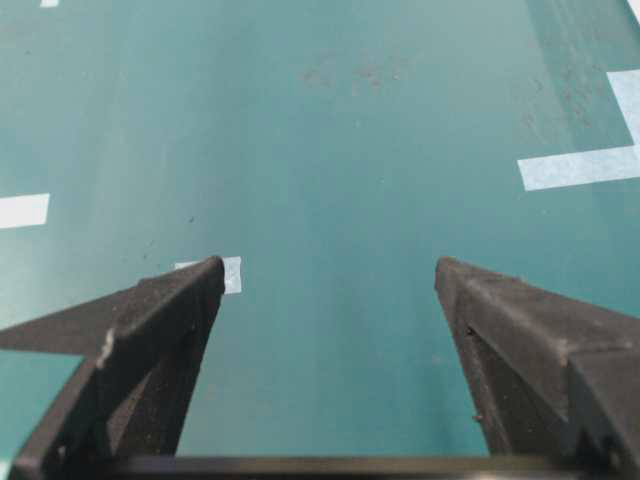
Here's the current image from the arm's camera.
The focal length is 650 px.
The distance from the camera to the point at (131, 319) comes out to 104 millimeters.
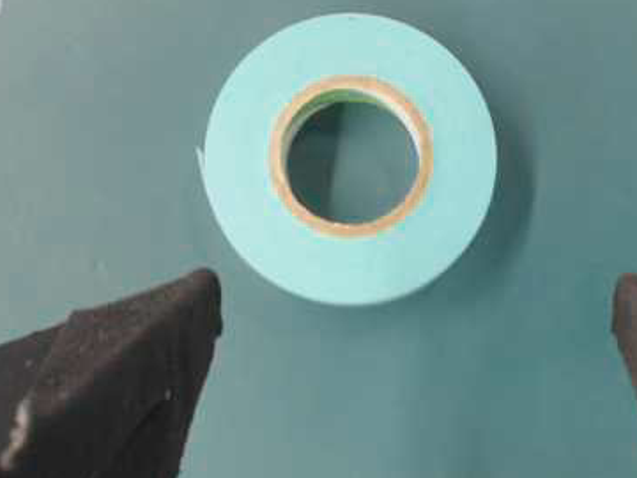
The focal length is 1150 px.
The distance from the camera to the point at (9, 321) comes out to 226 millimeters.
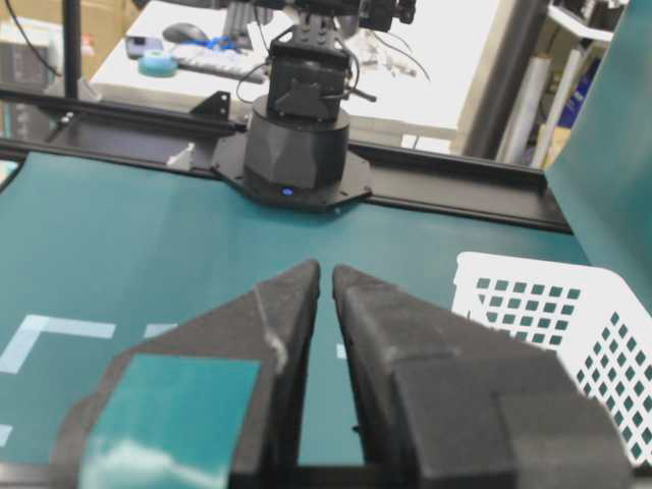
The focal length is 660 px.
The distance from the camera to the point at (515, 169) comes out to 972 millimeters.
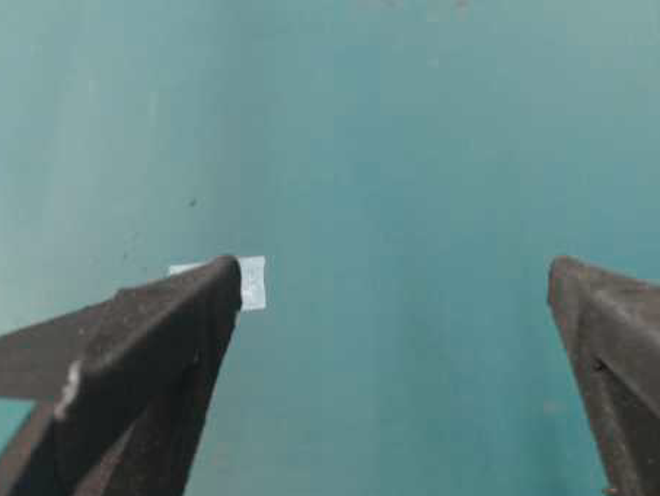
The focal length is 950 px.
The distance from the camera to the point at (446, 310) comes out to 271 millimeters.
